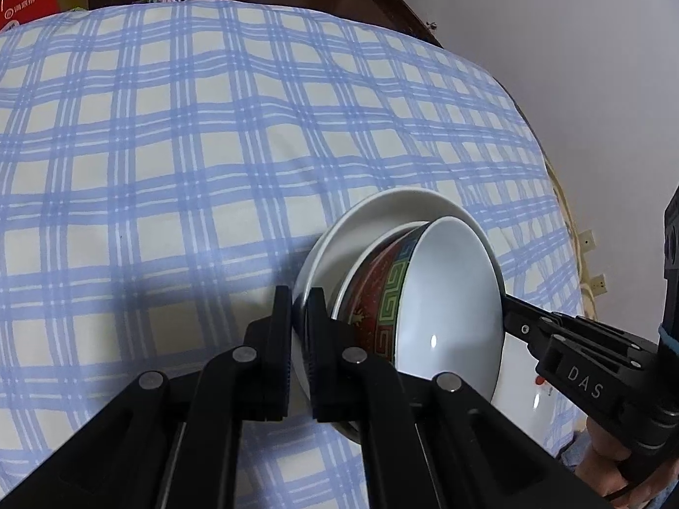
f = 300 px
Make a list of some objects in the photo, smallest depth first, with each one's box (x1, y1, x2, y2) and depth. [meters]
red patterned bowl: [338, 223, 430, 363], 0.111 m
white plate: [292, 187, 557, 445], 0.227 m

